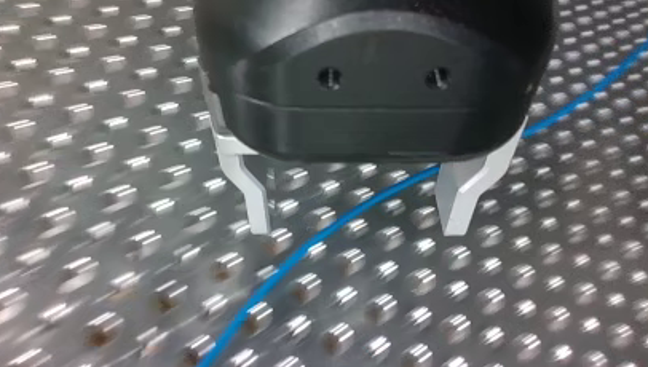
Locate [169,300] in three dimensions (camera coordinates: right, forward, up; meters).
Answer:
(-0.048, 0.152, -0.037)

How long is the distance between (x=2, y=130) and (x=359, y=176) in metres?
0.131

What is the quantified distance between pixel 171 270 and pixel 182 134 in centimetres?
5.7

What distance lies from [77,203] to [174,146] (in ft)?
0.131

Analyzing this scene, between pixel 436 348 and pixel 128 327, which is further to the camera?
pixel 436 348

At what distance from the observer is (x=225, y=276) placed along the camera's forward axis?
6.33 inches

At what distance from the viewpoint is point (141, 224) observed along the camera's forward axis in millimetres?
163

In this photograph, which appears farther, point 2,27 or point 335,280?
point 2,27

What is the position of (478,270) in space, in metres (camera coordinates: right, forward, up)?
(0.060, 0.189, -0.034)

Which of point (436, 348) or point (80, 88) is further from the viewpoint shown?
point (80, 88)

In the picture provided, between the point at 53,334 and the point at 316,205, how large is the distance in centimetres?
9.5

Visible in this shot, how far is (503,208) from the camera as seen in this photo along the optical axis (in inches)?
8.28

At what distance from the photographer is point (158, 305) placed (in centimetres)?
15.0

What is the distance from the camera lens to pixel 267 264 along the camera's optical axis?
0.167 meters

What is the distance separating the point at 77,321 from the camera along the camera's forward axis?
14.2 centimetres

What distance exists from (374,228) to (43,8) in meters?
0.166

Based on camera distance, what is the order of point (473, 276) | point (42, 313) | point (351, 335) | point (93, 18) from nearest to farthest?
point (42, 313), point (351, 335), point (473, 276), point (93, 18)

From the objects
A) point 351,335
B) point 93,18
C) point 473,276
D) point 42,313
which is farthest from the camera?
point 93,18

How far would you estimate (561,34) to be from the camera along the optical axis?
301 mm

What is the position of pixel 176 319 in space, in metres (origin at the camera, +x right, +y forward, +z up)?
(-0.046, 0.149, -0.042)

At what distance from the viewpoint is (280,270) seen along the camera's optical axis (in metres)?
0.167

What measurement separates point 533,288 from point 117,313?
152mm

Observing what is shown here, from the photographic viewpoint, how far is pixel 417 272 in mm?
181
